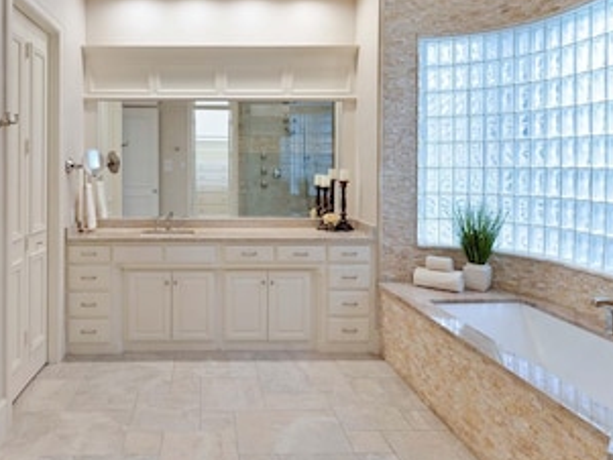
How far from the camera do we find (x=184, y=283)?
4.05 metres

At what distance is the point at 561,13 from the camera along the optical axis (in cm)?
351

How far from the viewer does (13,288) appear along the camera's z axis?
2.87 metres

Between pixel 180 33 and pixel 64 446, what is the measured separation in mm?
3217

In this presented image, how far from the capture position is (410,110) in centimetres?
416

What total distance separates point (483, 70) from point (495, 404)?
2.41 m

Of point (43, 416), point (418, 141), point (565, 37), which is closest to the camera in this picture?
point (43, 416)

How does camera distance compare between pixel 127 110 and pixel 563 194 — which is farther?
pixel 127 110

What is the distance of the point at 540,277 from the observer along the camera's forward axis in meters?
3.86

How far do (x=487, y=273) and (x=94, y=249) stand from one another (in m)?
2.79

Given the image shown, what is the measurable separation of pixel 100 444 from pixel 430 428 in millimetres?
1744

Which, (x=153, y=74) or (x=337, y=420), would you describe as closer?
(x=337, y=420)

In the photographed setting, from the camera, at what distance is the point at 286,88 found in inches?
181

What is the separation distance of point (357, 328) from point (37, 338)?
91.3 inches

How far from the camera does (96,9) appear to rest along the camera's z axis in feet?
13.5

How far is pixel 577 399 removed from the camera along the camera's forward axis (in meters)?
2.28

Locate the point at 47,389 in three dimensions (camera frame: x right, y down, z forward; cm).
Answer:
(-163, 100, 322)

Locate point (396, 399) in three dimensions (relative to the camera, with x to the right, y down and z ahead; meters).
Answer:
(0.49, 1.01, 3.53)

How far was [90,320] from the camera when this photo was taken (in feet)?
12.7

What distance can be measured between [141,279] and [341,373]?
62.2 inches

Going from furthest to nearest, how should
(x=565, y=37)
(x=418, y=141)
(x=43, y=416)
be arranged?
(x=418, y=141), (x=565, y=37), (x=43, y=416)

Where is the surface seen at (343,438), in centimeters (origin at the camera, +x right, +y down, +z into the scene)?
(15, 106, 296)

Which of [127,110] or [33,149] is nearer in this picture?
[33,149]
